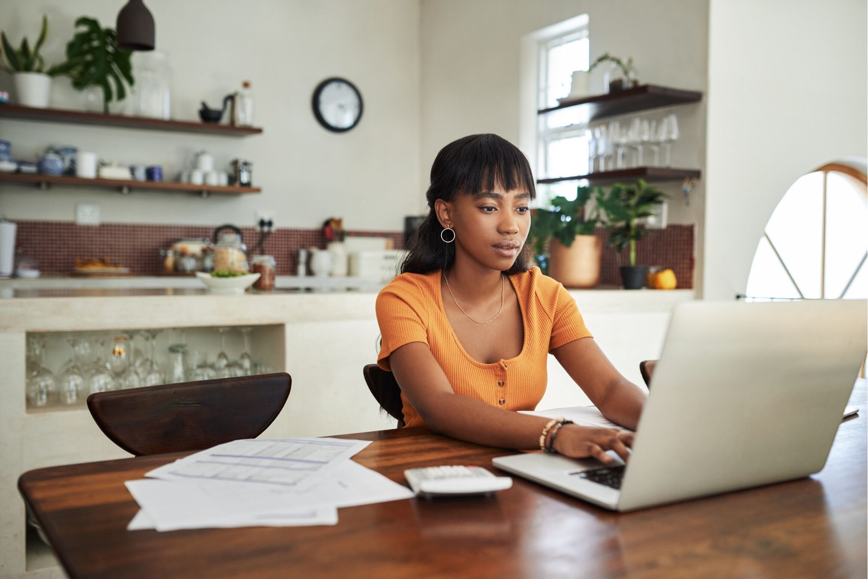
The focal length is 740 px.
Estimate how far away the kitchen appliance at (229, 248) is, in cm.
299.0
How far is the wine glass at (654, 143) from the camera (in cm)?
353.3
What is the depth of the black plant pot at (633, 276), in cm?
351.6
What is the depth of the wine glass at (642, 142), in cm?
352.9
